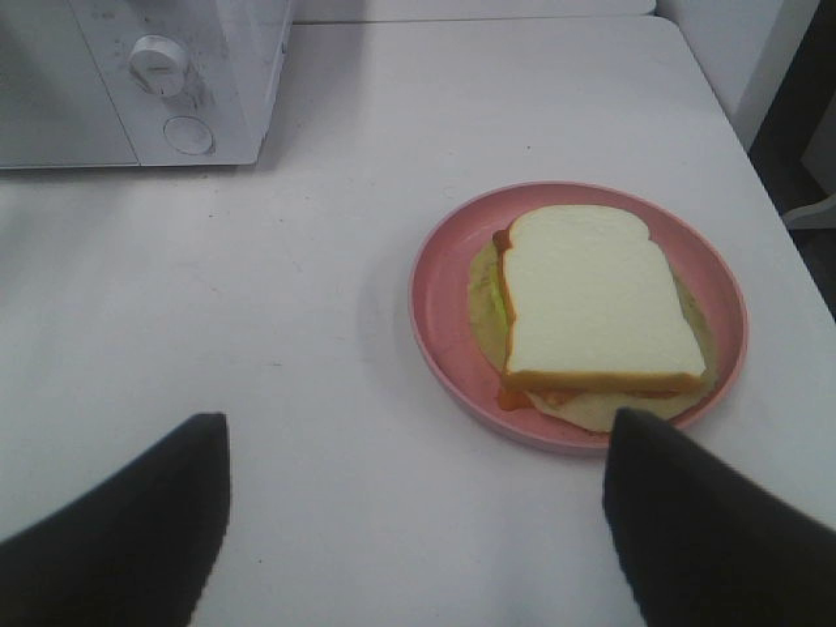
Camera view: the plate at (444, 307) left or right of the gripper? Right
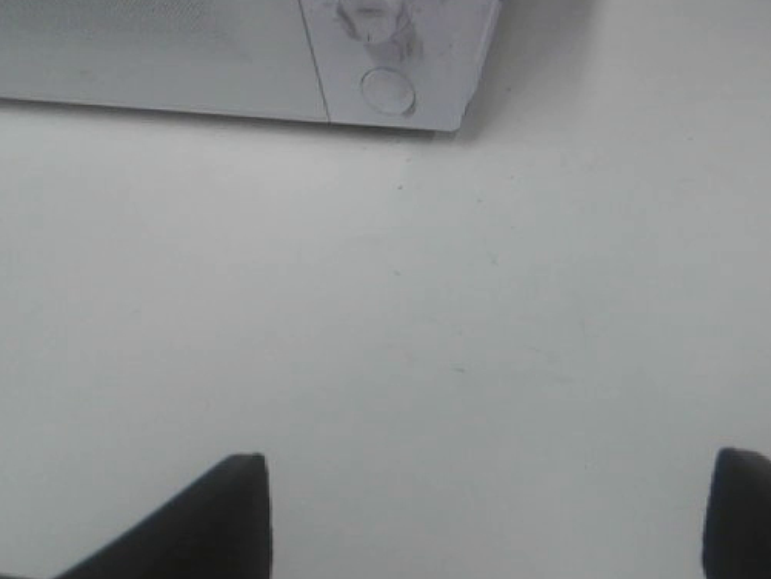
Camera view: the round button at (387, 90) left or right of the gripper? Left
